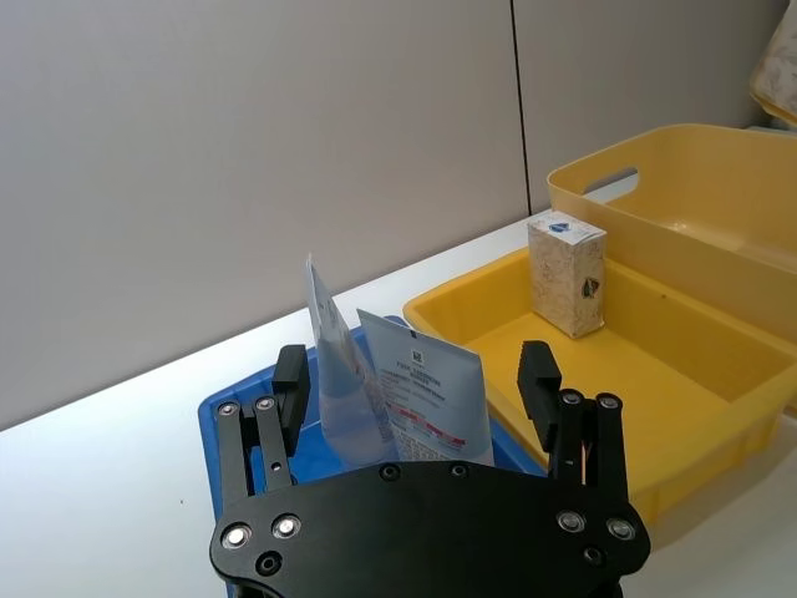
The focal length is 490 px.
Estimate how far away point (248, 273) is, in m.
0.54
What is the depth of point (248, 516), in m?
0.12
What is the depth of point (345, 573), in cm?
10.1
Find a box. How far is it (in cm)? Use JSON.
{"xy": [565, 246], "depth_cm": 40.4}
